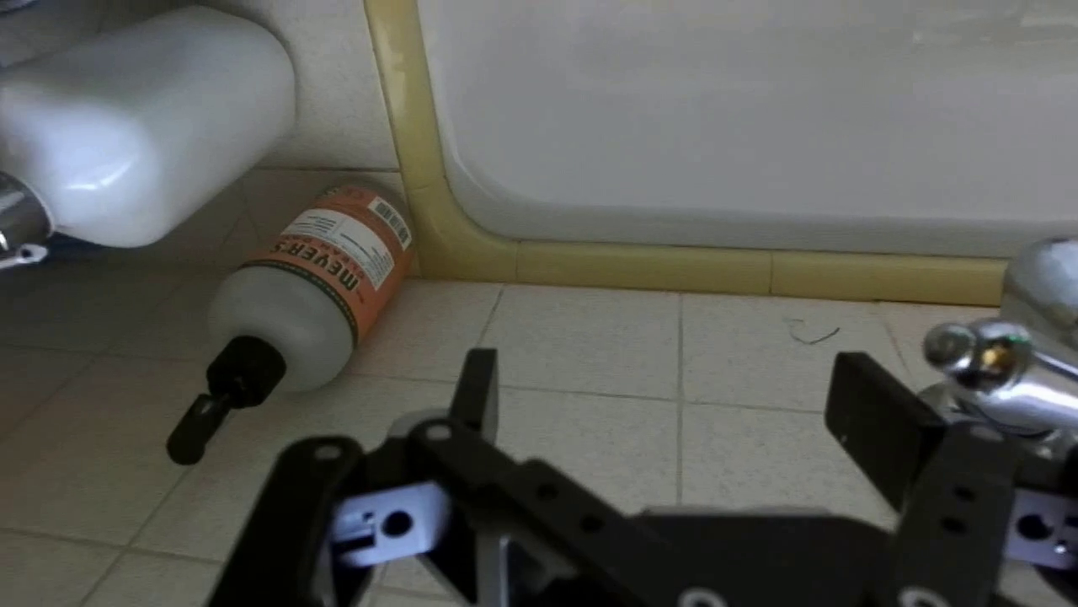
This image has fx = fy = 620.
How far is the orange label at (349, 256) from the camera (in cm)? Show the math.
True size ≈ 6.3 cm
Edge pixels: (295, 220), (397, 288)
Size in the image = √((397 − 295)² + (288 − 220)²) = 123 px
Distance = focal length × true size / size in the image = 620 × 6.3 / 123 = 31.8 cm
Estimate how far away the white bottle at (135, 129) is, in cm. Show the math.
True size ≈ 8.5 cm
Edge pixels: (103, 35), (170, 229)
Size in the image = √((170 − 103)² + (229 − 35)²) = 205 px
Distance = focal length × true size / size in the image = 620 × 8.5 / 205 = 25.7 cm
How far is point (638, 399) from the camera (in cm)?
29.8
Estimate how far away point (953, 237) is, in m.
0.346
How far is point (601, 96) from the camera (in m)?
0.339
